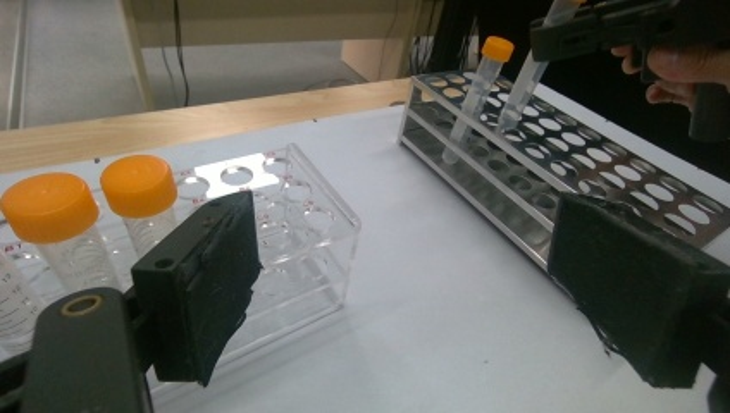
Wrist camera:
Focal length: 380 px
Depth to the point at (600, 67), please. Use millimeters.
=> 1032
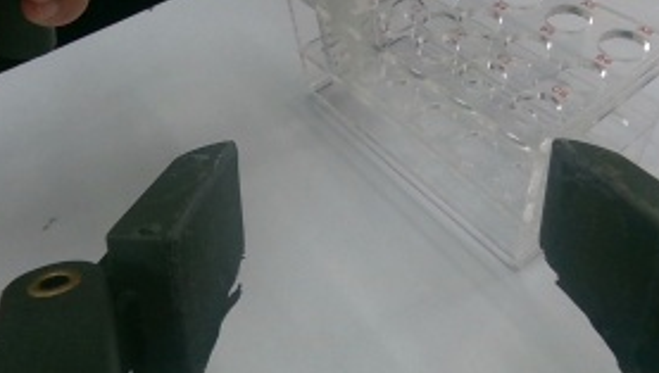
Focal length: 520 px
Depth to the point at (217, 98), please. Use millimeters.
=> 305
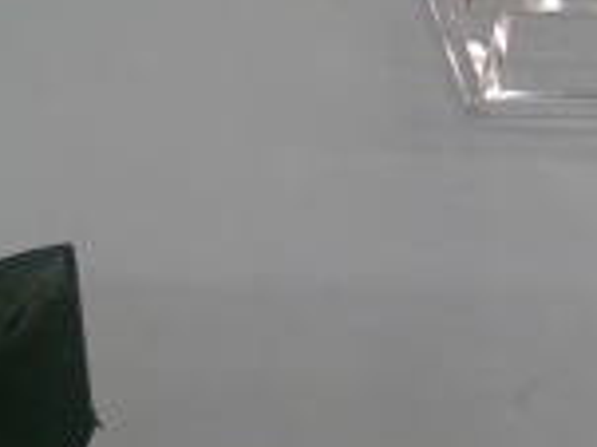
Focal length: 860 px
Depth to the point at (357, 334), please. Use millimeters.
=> 162
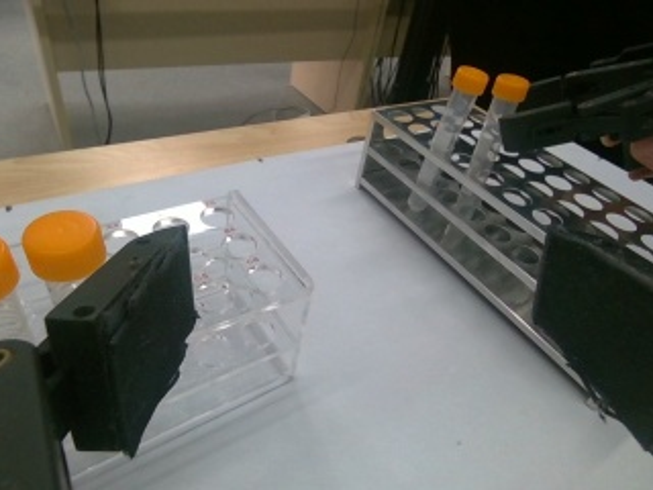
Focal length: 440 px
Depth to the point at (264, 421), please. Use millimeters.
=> 220
